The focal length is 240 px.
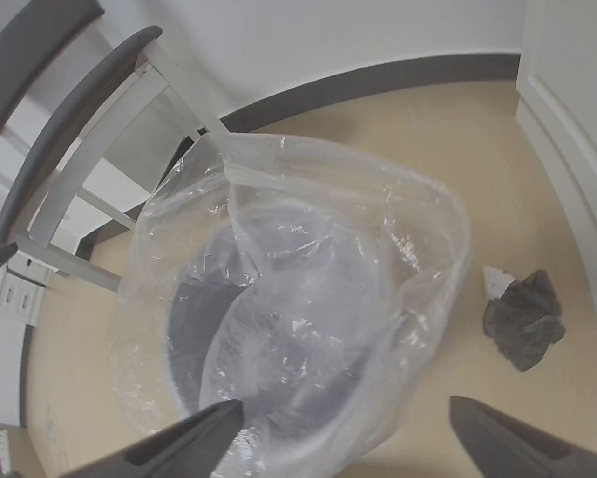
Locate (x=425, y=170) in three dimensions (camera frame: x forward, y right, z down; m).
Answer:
(0.466, 0.263, -0.155)

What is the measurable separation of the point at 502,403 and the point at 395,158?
1.714ft

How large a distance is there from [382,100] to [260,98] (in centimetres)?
38.3

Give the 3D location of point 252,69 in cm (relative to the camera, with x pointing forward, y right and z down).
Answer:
(67.5, -15.4, -51.4)

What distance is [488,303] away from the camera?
0.959 ft

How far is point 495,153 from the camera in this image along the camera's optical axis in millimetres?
412

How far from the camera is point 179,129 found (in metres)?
0.898

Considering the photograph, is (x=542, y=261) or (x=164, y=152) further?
(x=164, y=152)

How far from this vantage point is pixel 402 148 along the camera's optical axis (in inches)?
20.64

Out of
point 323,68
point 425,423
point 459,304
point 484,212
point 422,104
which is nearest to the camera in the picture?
point 425,423

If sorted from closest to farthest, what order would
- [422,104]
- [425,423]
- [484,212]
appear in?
[425,423]
[484,212]
[422,104]

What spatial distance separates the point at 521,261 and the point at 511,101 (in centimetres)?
49.3

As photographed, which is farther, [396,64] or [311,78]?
[311,78]

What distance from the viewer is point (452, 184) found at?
1.383 feet

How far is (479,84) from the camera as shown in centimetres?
53.7

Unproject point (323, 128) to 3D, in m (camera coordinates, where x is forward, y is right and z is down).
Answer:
(0.689, 0.064, -0.325)

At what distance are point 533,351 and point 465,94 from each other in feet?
2.298

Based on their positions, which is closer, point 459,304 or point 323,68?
point 459,304

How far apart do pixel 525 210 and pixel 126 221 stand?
40.08 inches

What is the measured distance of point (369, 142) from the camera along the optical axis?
57.9cm

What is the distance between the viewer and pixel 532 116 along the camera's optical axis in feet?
1.131

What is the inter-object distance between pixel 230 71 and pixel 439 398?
956 mm

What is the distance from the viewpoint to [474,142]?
44.8 centimetres
